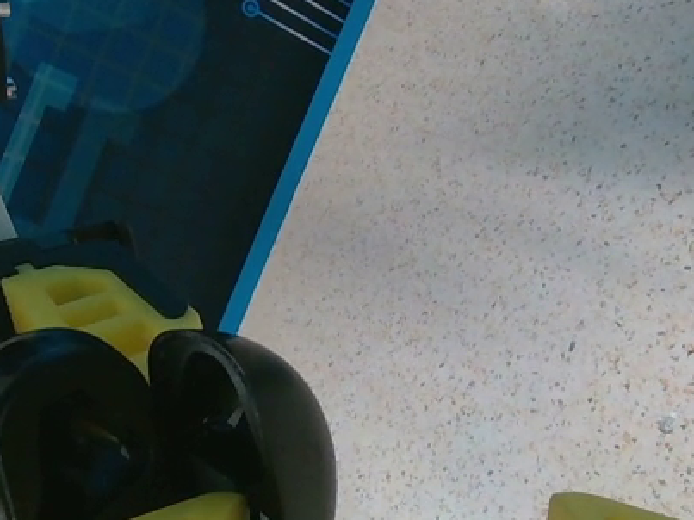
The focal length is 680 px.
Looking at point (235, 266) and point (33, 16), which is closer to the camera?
point (33, 16)

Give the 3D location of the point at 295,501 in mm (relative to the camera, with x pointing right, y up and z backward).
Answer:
(-6, -30, -84)

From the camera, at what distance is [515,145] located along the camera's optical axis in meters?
0.412

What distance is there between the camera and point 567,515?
8.1 centimetres

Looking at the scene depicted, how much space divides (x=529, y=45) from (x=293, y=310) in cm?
28.8

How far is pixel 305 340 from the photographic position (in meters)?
0.549

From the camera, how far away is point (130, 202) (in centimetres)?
67.9

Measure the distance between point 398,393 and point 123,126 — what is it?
0.404 m

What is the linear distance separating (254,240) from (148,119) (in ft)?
0.537

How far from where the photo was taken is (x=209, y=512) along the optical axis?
0.083 m

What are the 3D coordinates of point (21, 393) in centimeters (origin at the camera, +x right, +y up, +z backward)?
(-3.8, -1.6, -8.0)

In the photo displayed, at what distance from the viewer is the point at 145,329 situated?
12.8 cm

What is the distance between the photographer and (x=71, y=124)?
64.3 cm

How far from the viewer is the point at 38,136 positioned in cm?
63.4

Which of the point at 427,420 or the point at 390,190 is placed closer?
the point at 427,420

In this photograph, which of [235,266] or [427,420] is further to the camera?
[235,266]

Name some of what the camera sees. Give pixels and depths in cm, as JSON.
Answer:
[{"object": "black charging case", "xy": [255, 460], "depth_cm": 8.4}]

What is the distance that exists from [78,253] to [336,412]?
1.138 ft
